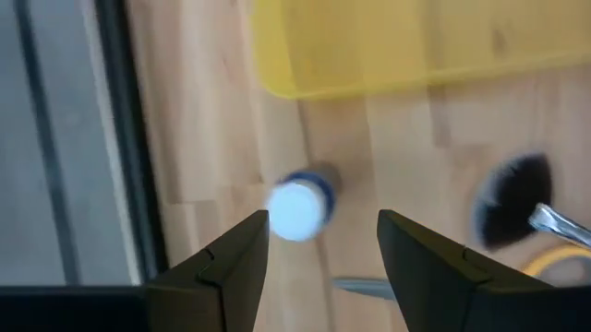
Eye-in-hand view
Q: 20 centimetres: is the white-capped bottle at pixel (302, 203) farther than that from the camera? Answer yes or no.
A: no
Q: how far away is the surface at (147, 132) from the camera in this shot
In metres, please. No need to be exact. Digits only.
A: 0.26
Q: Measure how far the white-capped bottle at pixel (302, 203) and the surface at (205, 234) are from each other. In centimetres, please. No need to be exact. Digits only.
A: 15
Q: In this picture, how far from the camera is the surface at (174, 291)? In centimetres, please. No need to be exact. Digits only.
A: 4
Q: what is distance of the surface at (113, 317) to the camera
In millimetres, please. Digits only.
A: 35
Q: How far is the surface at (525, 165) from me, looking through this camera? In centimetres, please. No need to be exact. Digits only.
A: 20
